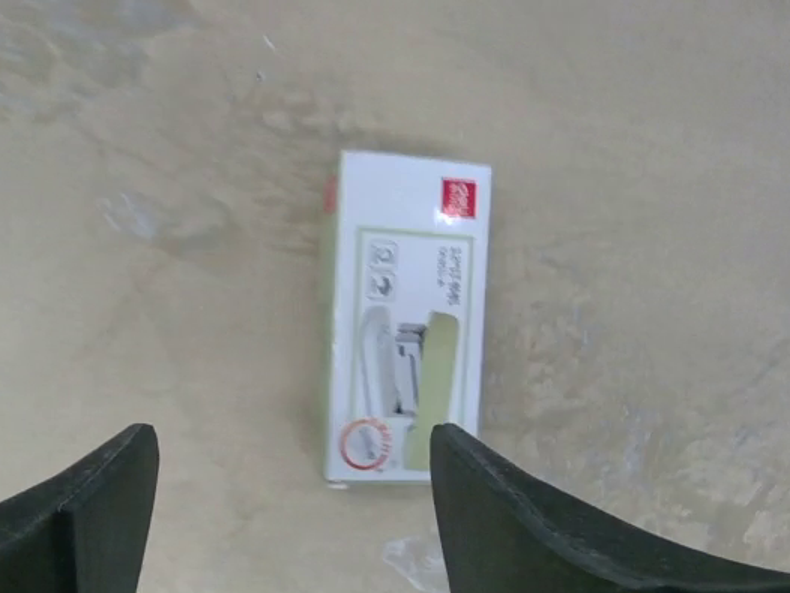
Question: How far away is the small white box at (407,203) from the hand's fingertips, in centimetres? Digits only.
Answer: 10.5

